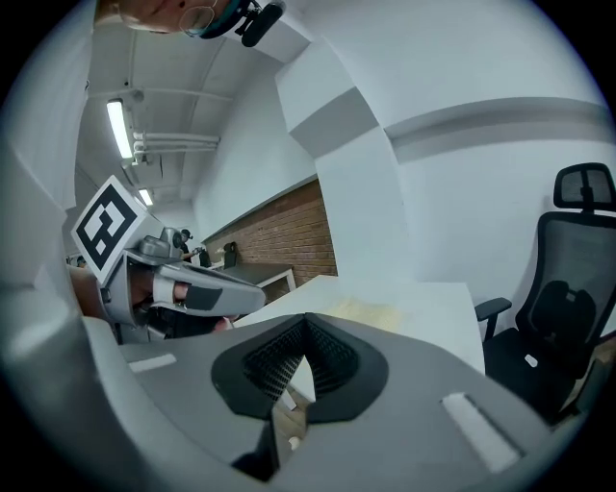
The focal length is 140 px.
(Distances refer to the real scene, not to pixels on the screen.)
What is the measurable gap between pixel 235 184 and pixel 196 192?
2.72 meters

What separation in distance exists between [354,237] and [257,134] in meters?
1.32

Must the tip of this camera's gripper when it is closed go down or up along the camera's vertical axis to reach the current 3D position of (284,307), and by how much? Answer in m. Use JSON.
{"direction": "down", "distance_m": 0.240}

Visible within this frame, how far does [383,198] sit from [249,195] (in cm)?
130.0

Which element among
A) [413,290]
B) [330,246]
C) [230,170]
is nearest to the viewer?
[413,290]

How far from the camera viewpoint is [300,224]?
1.24 metres

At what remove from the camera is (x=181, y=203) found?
387.8 centimetres

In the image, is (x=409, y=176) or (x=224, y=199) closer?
(x=409, y=176)

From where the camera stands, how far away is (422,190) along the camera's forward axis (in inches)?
23.79

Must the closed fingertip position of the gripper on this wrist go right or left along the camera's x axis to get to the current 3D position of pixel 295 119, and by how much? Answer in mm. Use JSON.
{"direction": "left", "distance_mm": 43}

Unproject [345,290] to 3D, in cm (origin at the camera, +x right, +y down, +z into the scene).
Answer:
(18.5, 22.9, 65.7)

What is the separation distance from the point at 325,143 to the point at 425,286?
83.2 cm

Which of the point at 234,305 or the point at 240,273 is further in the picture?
the point at 240,273

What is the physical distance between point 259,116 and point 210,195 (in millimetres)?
1916

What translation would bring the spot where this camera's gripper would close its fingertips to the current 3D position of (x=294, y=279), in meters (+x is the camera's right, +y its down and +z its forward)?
(-0.112, 0.318, 1.327)

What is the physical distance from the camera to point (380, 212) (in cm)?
61.6

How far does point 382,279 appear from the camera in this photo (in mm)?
671

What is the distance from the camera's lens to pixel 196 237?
412.0 cm

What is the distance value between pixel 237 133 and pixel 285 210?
1206 millimetres

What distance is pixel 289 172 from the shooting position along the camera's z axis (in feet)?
3.33

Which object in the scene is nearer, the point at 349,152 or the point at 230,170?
the point at 349,152

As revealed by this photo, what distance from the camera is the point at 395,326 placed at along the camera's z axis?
33.7cm

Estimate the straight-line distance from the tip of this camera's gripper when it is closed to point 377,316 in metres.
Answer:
0.42

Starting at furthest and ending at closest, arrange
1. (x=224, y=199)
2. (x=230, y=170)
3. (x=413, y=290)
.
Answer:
(x=224, y=199), (x=230, y=170), (x=413, y=290)

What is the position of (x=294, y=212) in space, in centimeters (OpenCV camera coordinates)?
(-10.5, -26.2, 126.7)

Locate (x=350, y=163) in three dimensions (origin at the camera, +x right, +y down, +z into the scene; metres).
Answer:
(0.222, -0.390, 0.652)

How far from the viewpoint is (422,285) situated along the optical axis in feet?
1.66
